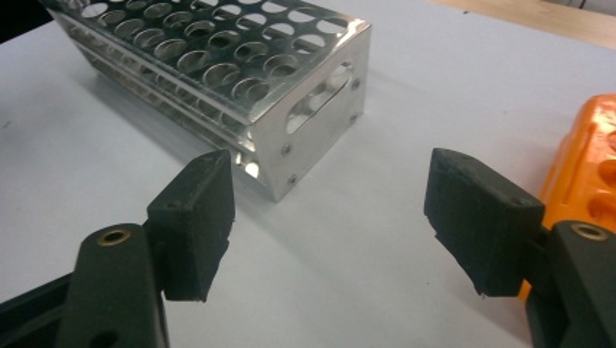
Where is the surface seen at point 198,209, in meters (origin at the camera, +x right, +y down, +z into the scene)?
(-0.026, 0.008, 0.074)

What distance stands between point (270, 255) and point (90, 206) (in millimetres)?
134

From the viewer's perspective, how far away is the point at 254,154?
176mm

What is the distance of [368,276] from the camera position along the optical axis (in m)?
0.174

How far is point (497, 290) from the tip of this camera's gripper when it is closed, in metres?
0.056

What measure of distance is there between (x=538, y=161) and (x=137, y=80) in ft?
0.926

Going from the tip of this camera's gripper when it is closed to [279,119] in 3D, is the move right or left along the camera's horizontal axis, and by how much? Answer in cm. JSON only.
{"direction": "left", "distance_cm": 2.3}

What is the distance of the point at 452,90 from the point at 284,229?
0.175 metres

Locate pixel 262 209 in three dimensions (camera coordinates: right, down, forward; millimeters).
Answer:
(-29, 23, 204)

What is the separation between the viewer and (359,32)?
7.22 inches

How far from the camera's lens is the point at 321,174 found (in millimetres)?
216

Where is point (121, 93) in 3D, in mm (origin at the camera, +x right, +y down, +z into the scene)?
(-171, -74, 287)

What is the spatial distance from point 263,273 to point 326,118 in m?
0.102

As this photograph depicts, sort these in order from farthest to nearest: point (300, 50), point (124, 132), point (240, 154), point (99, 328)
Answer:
1. point (124, 132)
2. point (240, 154)
3. point (300, 50)
4. point (99, 328)

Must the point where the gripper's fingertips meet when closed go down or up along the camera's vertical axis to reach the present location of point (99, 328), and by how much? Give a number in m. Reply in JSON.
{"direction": "down", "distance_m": 0.017}

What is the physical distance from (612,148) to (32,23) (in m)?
0.629

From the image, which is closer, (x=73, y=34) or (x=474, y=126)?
(x=474, y=126)

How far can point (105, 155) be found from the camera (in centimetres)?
24.3

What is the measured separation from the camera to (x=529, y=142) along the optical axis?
21.5 cm

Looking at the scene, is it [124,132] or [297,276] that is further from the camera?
[124,132]

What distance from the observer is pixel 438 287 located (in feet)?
0.547

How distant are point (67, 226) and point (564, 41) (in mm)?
420

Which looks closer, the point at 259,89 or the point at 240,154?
the point at 259,89

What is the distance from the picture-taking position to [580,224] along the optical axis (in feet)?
0.222

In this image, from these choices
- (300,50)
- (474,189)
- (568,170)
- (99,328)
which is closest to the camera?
(99,328)

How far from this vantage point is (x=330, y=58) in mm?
172

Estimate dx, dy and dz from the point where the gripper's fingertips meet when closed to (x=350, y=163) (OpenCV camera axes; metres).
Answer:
(0.021, -0.014, 0.107)
